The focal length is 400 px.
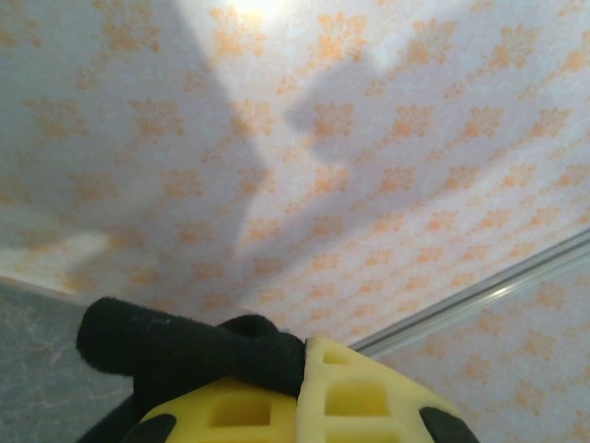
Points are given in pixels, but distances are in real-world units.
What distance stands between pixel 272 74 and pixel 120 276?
1.260ft

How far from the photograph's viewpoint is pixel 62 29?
32.3 centimetres

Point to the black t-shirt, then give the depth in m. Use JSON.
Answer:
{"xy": [186, 341], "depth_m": 0.071}

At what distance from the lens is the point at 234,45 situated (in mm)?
357

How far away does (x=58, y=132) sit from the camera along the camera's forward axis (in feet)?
1.293

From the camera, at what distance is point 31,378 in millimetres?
505

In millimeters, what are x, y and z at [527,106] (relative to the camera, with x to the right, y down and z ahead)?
(276, -137, 472)

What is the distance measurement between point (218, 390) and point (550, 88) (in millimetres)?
526

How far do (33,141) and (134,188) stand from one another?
111 mm

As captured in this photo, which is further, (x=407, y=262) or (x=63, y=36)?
(x=407, y=262)

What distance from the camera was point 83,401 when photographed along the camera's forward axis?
1.762ft

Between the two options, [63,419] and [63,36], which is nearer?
[63,36]

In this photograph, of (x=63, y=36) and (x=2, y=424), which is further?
(x=2, y=424)

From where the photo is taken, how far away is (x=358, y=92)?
1.370ft

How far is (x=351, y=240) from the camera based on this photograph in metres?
0.624

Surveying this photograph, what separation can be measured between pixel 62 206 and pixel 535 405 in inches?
31.37

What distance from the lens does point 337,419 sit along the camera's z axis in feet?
0.203

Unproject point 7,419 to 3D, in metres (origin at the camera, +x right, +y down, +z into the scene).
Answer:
(-0.335, 0.230, 0.466)
